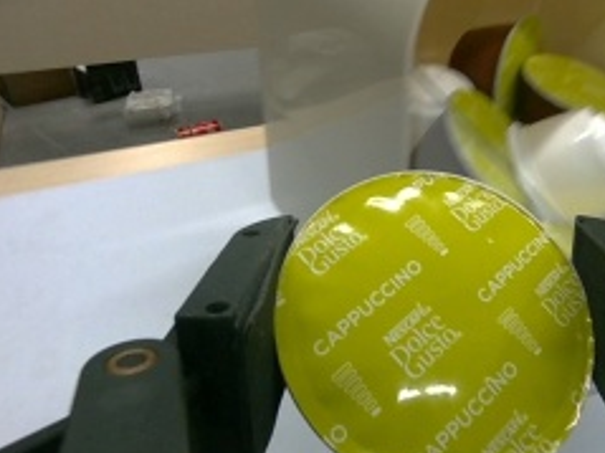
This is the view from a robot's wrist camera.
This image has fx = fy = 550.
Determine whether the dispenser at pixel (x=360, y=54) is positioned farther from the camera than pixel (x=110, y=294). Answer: no
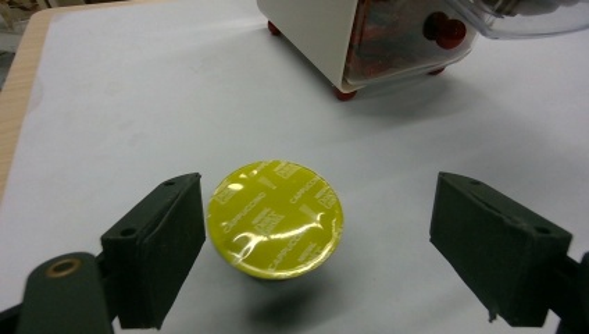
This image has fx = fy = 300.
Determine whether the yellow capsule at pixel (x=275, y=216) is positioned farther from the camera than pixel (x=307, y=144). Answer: no
